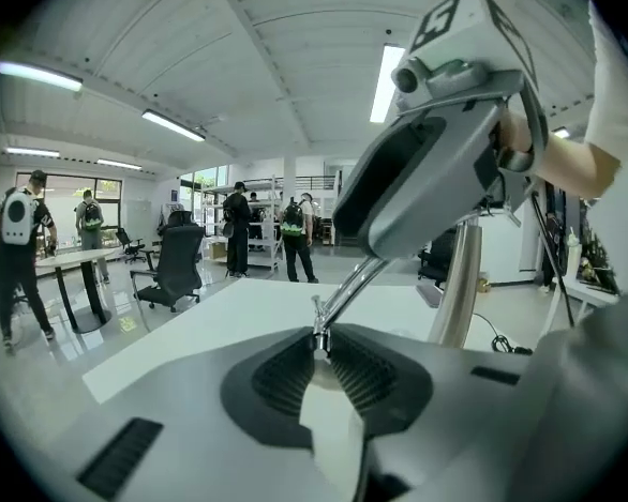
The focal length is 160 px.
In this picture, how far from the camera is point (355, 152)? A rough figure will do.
around 312cm
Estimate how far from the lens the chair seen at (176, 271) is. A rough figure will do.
around 110cm
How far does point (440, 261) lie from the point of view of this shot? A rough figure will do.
around 214cm
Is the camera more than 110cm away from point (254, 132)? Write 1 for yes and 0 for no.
1
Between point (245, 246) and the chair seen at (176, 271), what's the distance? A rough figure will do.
around 170cm
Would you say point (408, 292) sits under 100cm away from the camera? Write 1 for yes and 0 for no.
1
